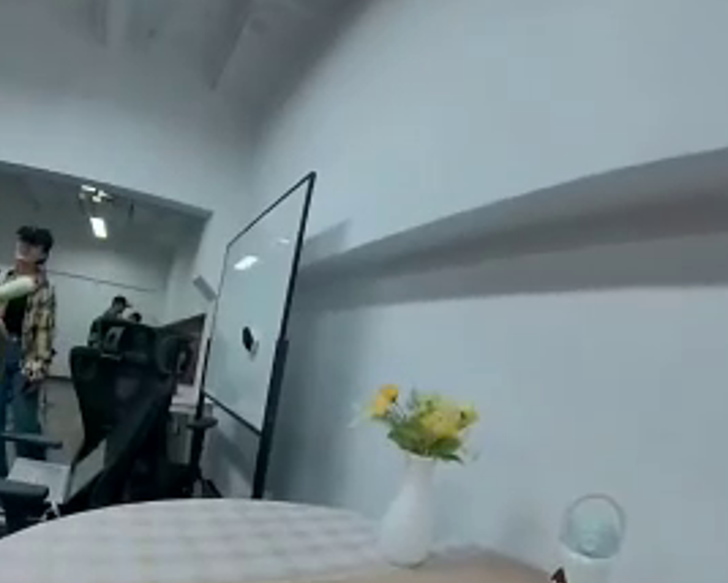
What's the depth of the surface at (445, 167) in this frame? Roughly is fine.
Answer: 1.1 metres.
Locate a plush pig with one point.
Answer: Not in view.
